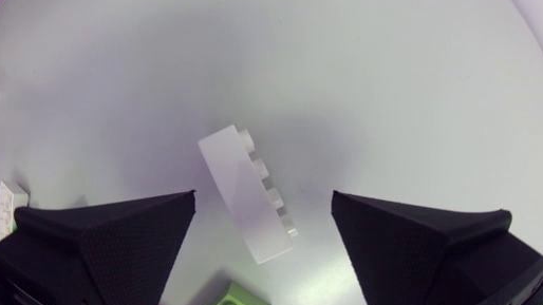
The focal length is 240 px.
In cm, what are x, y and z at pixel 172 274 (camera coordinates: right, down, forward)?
(-6.0, 7.7, 12.7)

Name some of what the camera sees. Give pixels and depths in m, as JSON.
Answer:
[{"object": "white plastic duplo brick", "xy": [239, 173], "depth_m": 0.107}]

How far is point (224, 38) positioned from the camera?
14.7 cm

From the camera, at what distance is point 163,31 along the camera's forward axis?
0.147 meters

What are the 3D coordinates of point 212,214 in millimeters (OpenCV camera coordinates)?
(-34, 36, 133)

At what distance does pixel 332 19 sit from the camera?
0.498 feet

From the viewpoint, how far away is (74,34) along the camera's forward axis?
5.79 inches

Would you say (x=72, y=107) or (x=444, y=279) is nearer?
(x=444, y=279)

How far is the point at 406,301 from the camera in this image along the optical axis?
5.4 cm

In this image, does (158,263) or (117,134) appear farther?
(117,134)

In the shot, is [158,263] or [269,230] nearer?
[158,263]

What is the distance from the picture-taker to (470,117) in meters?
0.146

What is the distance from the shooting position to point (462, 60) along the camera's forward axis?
0.153 meters

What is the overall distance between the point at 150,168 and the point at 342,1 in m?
0.183

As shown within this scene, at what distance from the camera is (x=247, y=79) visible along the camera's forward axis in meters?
0.144

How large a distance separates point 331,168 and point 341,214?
0.127ft

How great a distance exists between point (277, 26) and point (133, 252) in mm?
155

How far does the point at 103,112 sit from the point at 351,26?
190 mm
